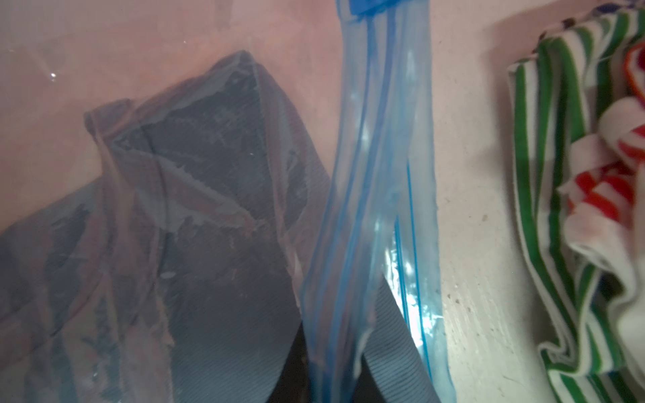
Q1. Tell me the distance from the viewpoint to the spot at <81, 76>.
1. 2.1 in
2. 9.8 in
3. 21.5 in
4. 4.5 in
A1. 4

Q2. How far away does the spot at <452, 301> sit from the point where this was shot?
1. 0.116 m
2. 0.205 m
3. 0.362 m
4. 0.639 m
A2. 1

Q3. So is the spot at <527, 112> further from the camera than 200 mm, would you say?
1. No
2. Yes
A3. 1

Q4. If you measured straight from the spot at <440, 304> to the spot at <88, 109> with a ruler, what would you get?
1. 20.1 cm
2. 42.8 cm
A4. 1

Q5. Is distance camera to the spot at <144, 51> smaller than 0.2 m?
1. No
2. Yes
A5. 2

